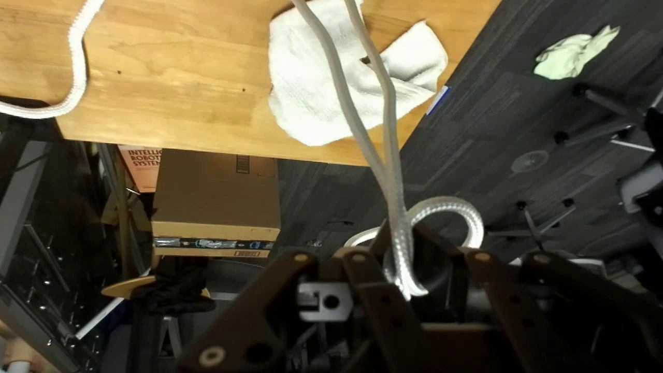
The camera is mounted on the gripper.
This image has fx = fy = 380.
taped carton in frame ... YES
